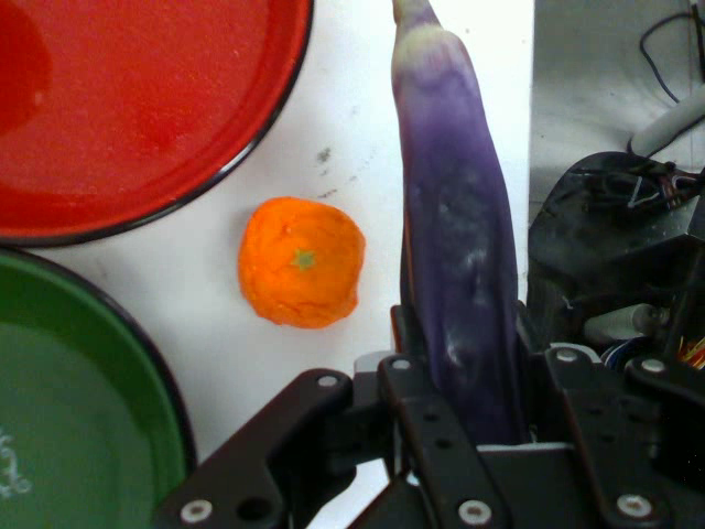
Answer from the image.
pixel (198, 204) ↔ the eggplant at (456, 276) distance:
7.9 inches
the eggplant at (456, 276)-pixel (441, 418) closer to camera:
Pixel (441, 418)
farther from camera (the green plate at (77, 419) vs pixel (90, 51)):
Pixel (90, 51)
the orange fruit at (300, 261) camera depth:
11.1 inches
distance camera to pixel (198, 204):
13.3 inches
